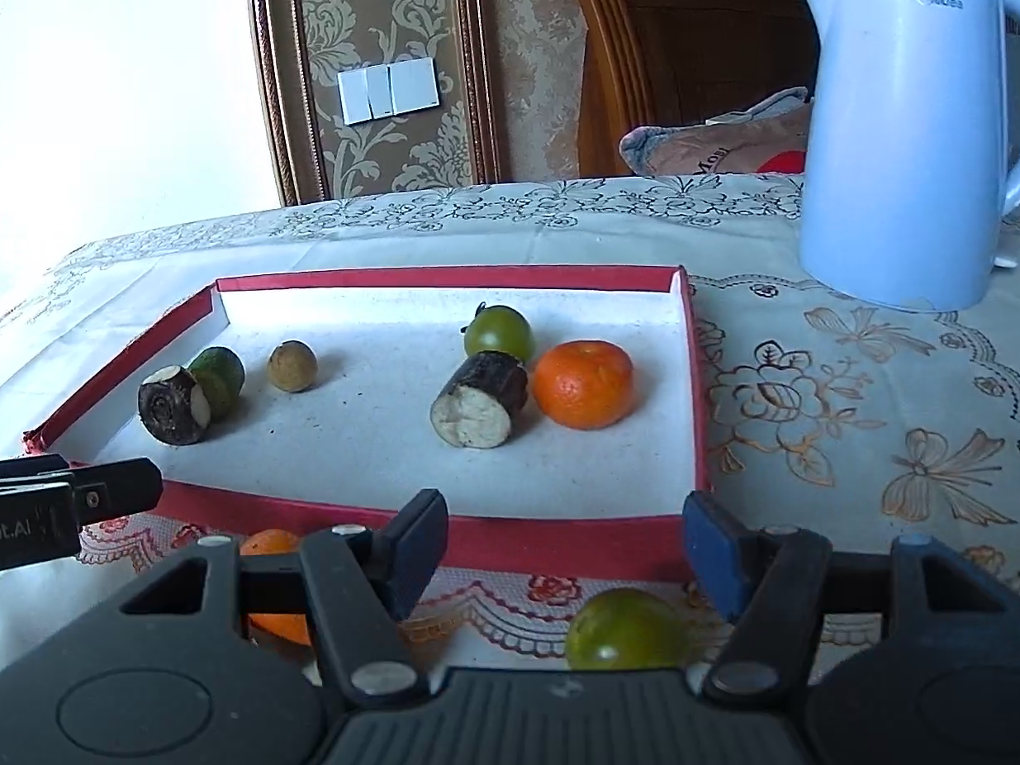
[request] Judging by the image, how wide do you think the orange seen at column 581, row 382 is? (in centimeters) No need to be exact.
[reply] roughly 4 cm
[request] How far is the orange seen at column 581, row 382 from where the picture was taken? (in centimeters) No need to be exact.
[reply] roughly 25 cm
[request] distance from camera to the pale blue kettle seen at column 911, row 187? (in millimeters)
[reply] roughly 327 mm
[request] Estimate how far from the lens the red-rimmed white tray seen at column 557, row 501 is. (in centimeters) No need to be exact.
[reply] roughly 23 cm
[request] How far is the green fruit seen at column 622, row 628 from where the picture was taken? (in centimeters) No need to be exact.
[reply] roughly 15 cm
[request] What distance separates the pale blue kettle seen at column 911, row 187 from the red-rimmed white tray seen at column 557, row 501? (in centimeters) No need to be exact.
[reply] roughly 28 cm
